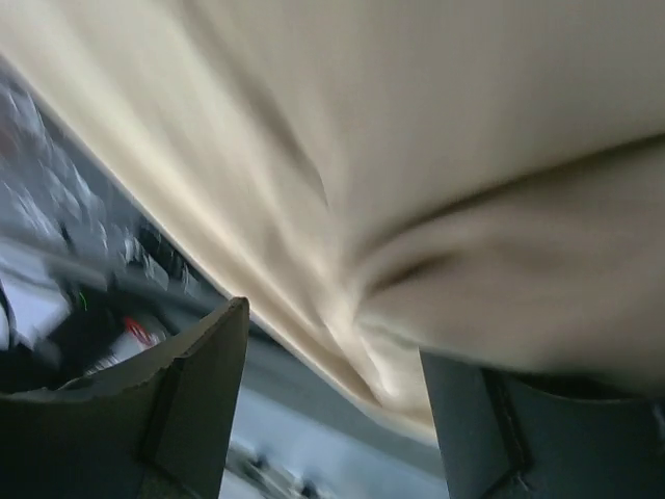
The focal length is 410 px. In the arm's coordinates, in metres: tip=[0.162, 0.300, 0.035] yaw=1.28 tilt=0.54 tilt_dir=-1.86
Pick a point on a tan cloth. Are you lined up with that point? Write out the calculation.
Tan cloth: pixel (432, 174)
Spot straight below the gripper: (344, 288)
Gap right in the picture: about 0.020 m
Gap up in the picture: about 0.057 m
Picture right, in the arm's axes = (cos(yaw), sin(yaw)) = (cos(1.28), sin(1.28)) = (0.287, 0.958)
Picture up, in the arm's axes = (-sin(yaw), cos(yaw)) = (-0.958, 0.287)
Move = gap right * picture right + gap up * picture up = 0.020 * (0.287, 0.958) + 0.057 * (-0.958, 0.287) = (-0.049, 0.036) m
Goal = tip + move = (0.162, 0.300) + (-0.049, 0.036) = (0.113, 0.336) m
Distance to move = sqrt((-0.049)^2 + 0.036^2) = 0.061 m
Lined up (within 0.02 m)? 0.061 >= 0.02, so no
